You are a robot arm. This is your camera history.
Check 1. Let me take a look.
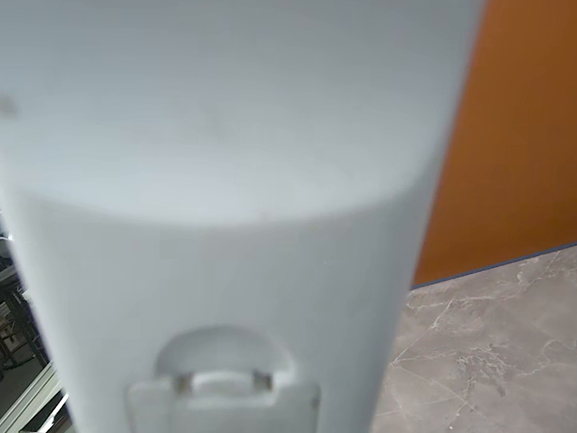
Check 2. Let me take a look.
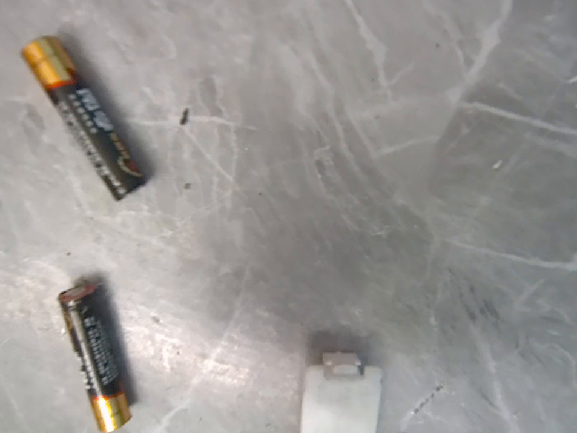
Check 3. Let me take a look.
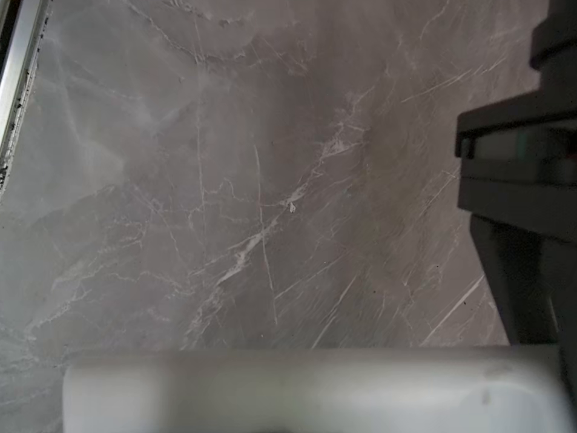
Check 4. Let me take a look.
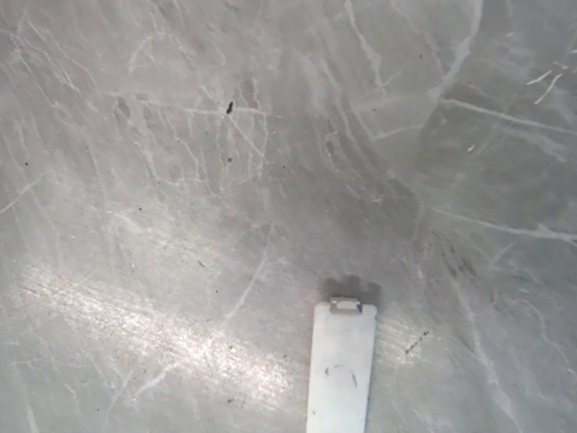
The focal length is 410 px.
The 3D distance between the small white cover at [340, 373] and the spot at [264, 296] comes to 4.2 centimetres.
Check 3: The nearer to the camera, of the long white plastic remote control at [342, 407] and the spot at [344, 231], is the long white plastic remote control at [342, 407].
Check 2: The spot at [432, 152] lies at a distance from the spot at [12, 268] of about 13.3 centimetres.
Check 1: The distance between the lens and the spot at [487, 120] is 57.7 centimetres.
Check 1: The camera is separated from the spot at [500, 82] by 56.2 centimetres.
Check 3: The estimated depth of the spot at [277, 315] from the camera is 33.6 centimetres.
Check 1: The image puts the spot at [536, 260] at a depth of 57.3 centimetres.
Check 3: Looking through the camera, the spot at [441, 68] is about 43.5 centimetres away.
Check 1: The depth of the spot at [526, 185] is 60.3 centimetres.
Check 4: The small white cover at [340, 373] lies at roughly 16.5 centimetres from the camera.
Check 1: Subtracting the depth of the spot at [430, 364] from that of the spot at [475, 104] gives 9.8 centimetres.
